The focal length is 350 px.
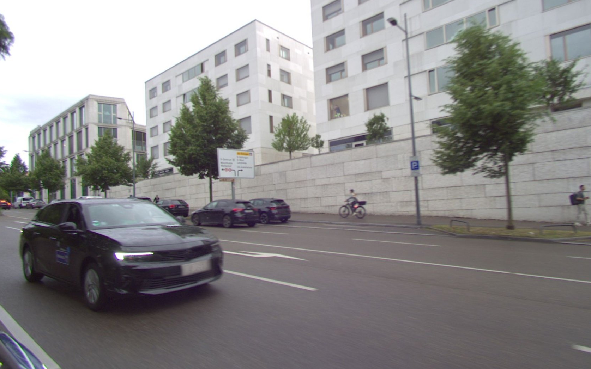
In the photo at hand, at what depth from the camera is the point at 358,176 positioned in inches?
965

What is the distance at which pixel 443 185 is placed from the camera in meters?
20.6

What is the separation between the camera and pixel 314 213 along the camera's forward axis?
27.1 metres

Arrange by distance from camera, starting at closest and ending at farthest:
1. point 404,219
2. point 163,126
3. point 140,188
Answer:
1. point 404,219
2. point 140,188
3. point 163,126

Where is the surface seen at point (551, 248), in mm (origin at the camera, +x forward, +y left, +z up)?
(9682, -7219, -1766)

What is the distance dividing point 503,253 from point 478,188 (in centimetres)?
1166

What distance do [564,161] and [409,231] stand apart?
8.78 meters

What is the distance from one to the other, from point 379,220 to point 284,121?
23797mm

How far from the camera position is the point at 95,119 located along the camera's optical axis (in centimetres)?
5925

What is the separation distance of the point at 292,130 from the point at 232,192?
851 cm

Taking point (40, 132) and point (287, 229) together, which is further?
point (40, 132)

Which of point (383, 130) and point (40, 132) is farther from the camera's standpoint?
point (40, 132)

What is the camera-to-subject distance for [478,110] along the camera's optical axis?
40.4 feet

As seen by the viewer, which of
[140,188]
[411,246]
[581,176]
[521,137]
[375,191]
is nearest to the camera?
[411,246]

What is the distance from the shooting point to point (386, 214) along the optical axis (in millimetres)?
23032

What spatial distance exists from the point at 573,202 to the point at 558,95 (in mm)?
5710

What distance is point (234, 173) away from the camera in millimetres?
24681

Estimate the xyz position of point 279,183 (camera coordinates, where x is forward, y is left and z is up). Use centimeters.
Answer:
(2962, 131, 7)

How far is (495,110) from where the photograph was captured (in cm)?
1170

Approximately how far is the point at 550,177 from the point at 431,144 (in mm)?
6334

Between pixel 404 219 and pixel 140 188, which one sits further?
pixel 140 188

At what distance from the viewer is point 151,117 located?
180ft

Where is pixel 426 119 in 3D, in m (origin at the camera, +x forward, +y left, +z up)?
(26.18, -9.89, 4.76)
